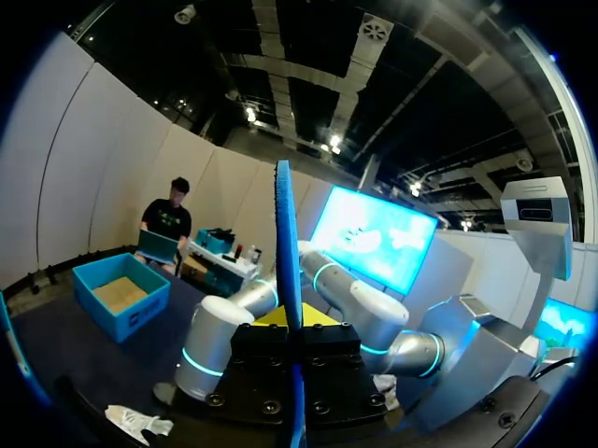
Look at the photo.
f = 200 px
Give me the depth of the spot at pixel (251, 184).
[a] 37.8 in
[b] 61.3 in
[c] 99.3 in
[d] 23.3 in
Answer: c
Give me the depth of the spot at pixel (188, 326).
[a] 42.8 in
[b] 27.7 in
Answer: b
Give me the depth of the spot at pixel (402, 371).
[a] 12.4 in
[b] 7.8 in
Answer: a
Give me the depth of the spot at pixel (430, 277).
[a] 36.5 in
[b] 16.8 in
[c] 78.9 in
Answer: c
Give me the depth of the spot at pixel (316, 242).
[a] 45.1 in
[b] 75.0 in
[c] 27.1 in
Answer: b
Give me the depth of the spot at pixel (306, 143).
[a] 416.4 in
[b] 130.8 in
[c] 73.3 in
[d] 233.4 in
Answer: d
